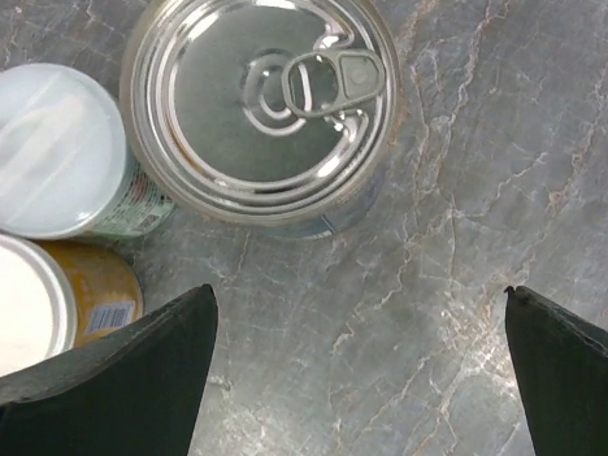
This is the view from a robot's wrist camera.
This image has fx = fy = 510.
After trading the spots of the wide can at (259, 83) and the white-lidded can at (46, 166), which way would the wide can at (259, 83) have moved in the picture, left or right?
Left.
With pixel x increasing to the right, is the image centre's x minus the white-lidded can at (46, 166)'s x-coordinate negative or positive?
Positive.
